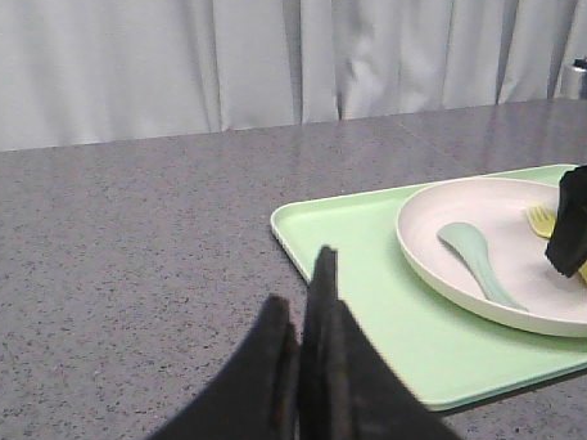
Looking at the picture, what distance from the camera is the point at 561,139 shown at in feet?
2.63

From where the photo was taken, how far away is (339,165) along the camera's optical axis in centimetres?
71.5

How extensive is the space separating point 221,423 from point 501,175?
0.64m

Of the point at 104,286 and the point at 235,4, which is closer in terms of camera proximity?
the point at 104,286

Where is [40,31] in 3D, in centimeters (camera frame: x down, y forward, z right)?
(-20.0, 67.6, -26.9)

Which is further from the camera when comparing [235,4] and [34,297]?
[235,4]

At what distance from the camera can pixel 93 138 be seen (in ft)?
2.46

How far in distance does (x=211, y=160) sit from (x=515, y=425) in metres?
0.45

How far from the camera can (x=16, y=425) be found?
37.2 cm

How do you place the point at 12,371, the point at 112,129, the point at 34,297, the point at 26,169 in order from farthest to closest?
the point at 112,129, the point at 26,169, the point at 34,297, the point at 12,371

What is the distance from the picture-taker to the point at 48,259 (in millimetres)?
524

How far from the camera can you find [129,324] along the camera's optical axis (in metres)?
0.45

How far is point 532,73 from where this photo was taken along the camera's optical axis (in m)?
0.93

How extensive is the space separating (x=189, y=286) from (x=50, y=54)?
35.2 centimetres

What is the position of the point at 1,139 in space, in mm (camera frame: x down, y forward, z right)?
(-90, 716, -325)

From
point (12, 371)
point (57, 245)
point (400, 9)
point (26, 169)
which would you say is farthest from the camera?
point (400, 9)

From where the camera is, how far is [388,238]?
0.56 m

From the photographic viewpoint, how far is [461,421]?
379 millimetres

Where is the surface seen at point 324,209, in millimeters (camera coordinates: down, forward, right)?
(-11, 604, 30)

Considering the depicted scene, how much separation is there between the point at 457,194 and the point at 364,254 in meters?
0.13

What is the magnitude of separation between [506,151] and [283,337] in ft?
2.35

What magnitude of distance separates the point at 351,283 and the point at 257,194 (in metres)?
0.18

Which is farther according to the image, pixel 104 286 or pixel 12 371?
pixel 104 286
